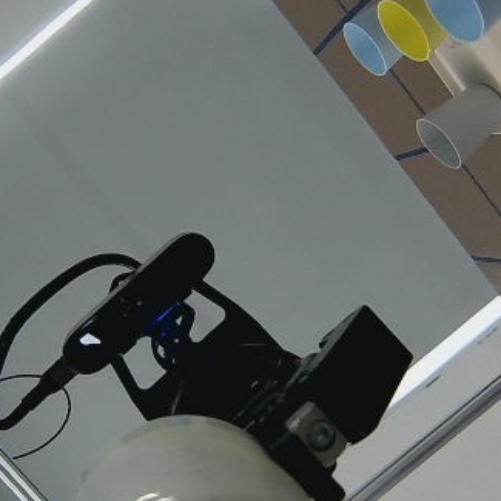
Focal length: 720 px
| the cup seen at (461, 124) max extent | 102 mm |
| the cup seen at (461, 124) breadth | 66 mm |
